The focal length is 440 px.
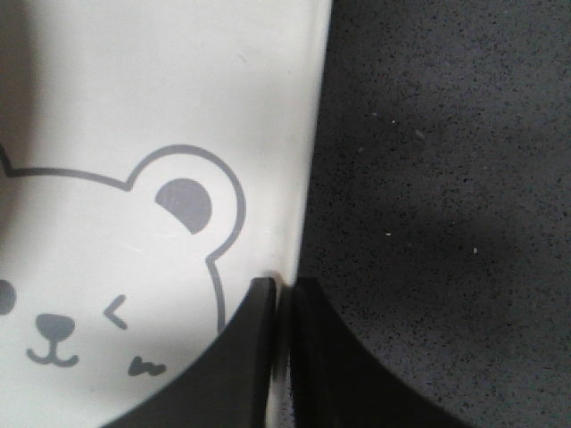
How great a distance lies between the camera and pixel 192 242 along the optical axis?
136 mm

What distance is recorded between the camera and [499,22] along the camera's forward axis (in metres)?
0.272

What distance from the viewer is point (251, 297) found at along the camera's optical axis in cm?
10.3

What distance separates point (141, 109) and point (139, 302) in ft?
0.196

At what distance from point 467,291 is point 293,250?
162 millimetres

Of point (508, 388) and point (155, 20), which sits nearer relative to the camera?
point (155, 20)

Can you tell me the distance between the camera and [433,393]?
24.9cm

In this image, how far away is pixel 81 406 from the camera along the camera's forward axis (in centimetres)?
13.6

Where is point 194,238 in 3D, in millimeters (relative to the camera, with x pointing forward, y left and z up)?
(136, 28, -12)

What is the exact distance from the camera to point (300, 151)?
13.5 centimetres

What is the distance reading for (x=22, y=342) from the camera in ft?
0.446

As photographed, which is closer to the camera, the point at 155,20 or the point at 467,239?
the point at 155,20

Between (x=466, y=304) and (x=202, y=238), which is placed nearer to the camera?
(x=202, y=238)

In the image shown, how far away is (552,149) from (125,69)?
0.241 metres

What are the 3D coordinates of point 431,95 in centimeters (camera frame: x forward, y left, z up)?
(26.9, -8.7, 6.2)

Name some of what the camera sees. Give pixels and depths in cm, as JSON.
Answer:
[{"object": "tray", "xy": [135, 88], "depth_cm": 13.8}]

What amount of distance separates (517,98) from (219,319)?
0.227m

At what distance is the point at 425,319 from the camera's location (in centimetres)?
25.4
